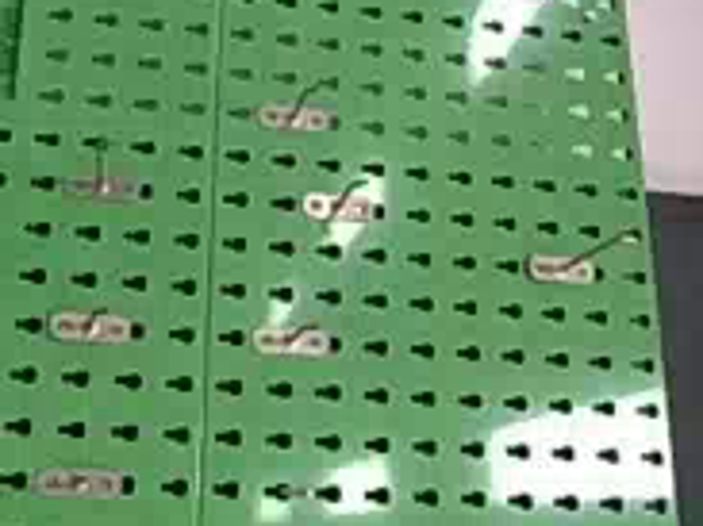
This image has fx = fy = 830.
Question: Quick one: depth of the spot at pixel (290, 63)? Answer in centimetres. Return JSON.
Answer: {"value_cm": 93.3}

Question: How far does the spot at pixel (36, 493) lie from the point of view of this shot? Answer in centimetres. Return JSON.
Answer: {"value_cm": 71.6}

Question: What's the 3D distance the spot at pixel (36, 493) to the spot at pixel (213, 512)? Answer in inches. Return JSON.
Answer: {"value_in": 6.5}

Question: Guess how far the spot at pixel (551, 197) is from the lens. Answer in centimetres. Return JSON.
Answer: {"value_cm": 97.0}

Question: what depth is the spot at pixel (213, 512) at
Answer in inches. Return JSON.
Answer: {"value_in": 29.8}

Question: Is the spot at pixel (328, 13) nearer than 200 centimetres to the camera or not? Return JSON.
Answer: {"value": true}

